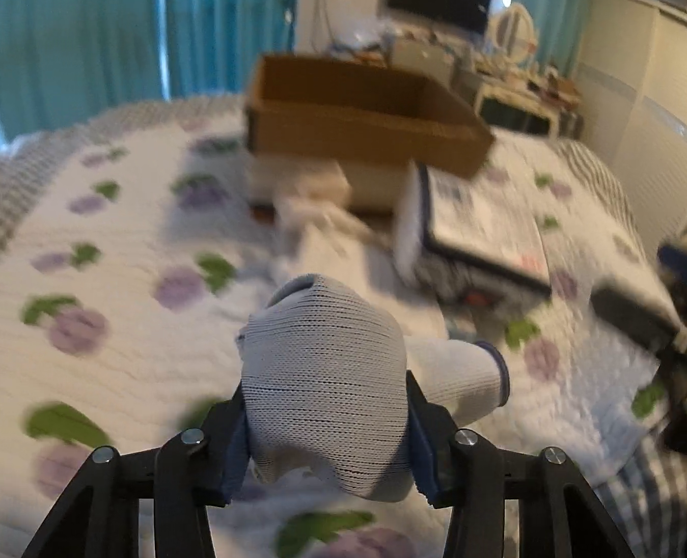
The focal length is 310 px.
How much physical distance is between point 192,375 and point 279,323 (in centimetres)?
11.2

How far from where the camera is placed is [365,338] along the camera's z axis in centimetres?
9.8

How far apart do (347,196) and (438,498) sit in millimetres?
216

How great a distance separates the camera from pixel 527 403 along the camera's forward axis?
0.635 ft

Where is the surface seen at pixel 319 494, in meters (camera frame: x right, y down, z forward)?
(-0.011, 0.111, 0.135)

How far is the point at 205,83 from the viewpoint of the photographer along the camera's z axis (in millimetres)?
1732

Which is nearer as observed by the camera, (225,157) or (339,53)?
(225,157)

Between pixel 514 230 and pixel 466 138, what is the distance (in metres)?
0.090

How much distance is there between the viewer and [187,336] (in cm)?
18.9

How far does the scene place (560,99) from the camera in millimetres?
1556

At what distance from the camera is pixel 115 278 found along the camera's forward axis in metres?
0.204

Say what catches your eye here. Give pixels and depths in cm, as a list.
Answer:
- tissue pack (472, 230): 19.2 cm
- white sock (325, 388): 8.7 cm
- box (360, 108): 37.3 cm

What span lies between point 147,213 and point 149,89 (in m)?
1.897

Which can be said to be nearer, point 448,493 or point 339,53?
point 448,493

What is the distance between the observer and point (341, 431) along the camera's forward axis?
8.2 cm

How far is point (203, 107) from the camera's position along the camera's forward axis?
433 millimetres

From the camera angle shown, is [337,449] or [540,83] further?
[540,83]

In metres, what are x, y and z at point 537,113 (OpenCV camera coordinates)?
(1.348, -1.165, 1.652)
